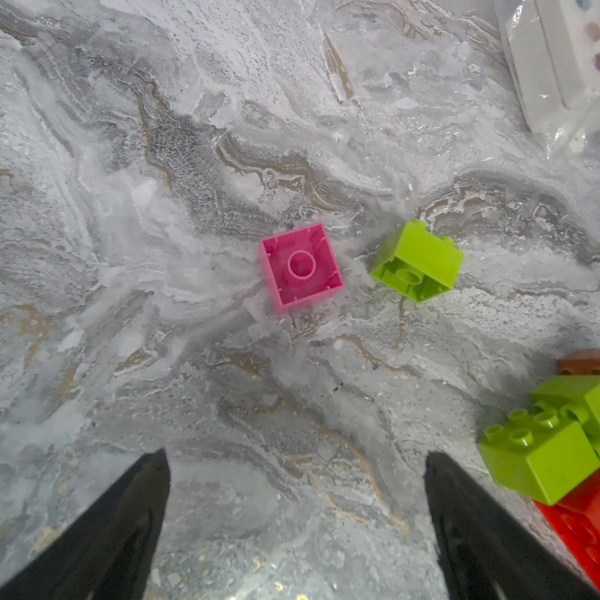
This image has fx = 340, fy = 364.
> Which image direction, left or right, takes a centred tool toward the green brick at (588, 398)?
right
> If I draw an arrow from the lime brick at (538, 455) to the gripper, does it point right or left?
left
> Would someone who claims the green brick at (588, 398) lies right of the image centre be mistaken?
no
